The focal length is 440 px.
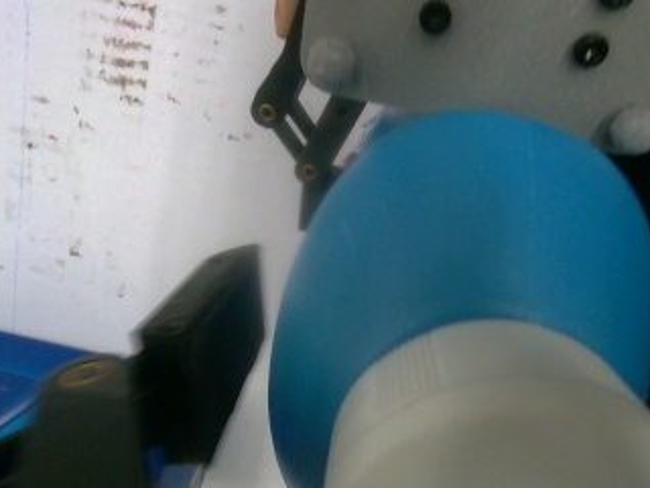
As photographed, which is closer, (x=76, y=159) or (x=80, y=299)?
(x=76, y=159)

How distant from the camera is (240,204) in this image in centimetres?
30.9

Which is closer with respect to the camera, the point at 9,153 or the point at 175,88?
the point at 175,88

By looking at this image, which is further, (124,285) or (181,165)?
(124,285)

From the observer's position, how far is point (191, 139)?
0.986 ft

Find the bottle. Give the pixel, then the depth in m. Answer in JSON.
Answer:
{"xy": [466, 253], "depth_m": 0.065}

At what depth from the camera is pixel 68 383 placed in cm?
6.9

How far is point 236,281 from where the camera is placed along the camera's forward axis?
9.0cm

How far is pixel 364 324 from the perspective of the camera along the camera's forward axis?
67 millimetres

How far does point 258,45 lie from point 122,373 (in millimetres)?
254

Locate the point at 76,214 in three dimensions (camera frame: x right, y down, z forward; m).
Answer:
(-0.172, -0.021, 0.324)

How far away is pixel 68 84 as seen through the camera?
0.984 feet

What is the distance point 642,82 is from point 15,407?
1.138ft

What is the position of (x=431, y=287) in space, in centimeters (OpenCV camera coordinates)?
(1.6, 0.6, 6.4)

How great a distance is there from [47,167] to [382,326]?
0.325 m

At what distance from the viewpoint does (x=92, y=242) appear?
0.328 meters

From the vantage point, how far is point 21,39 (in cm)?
29.6

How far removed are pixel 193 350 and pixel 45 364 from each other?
1.016 ft

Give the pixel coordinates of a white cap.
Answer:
[486, 417]
